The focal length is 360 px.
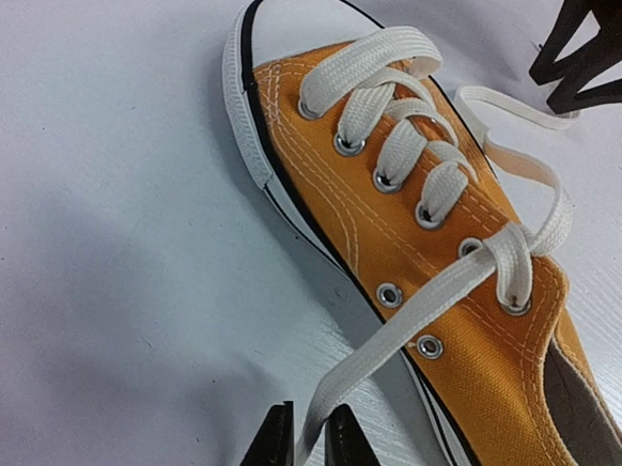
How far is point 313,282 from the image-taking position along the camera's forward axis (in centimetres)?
14.1

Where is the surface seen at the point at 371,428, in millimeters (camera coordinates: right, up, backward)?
(24, -77, -129)

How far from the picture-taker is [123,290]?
0.129m

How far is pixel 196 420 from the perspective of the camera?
121mm

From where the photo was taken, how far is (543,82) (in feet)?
0.582

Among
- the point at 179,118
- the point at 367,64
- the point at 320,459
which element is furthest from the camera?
the point at 179,118

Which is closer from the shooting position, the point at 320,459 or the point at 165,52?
the point at 320,459

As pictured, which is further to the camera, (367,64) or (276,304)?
(276,304)

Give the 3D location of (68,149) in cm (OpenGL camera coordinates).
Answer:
(-11.2, 3.8, -13.9)

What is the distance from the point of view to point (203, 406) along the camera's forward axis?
12.3cm

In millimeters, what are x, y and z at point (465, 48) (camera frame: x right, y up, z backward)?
(95, 114, -191)

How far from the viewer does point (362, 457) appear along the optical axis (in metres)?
0.065

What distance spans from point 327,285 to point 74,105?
14.8cm

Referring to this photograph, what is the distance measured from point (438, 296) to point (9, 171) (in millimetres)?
188

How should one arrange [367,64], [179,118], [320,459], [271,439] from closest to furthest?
[271,439]
[367,64]
[320,459]
[179,118]

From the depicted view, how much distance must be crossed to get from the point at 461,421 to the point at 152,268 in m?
0.121

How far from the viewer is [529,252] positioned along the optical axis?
8.1 cm

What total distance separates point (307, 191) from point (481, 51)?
170 mm

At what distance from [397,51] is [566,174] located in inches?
5.80

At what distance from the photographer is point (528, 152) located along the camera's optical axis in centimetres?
17.7

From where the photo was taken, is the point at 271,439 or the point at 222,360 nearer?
the point at 271,439

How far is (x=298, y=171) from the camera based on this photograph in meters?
0.110

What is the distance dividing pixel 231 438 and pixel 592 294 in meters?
0.198
